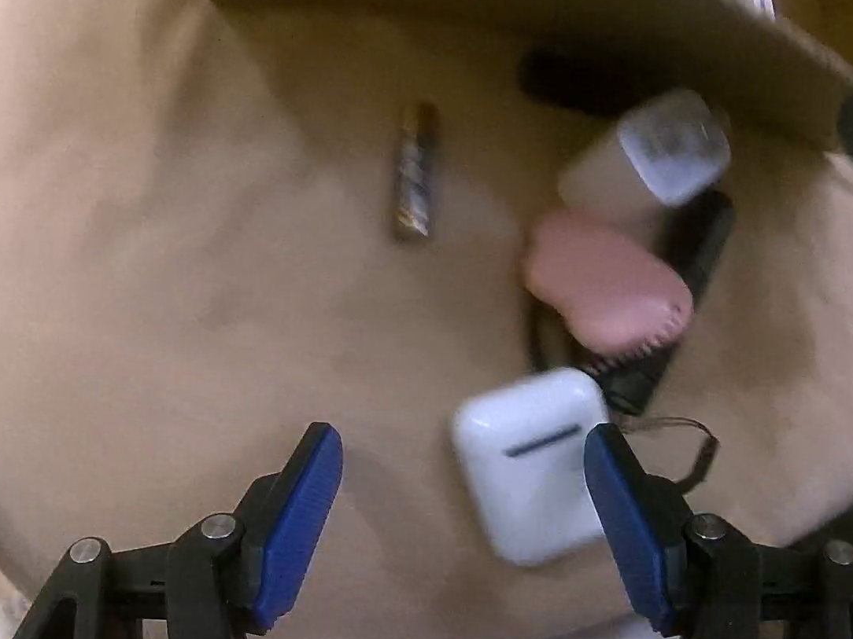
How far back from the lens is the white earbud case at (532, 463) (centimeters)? The white earbud case at (532, 463) sits about 12.3 centimeters away.
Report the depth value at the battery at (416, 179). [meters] Roughly 0.138 meters.
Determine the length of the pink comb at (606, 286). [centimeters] I make the pink comb at (606, 286) about 5.2 centimeters.
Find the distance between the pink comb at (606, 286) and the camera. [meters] About 0.134 meters from the camera.
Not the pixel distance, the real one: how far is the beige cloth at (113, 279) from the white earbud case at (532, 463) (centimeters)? My estimate is 13.3 centimeters.
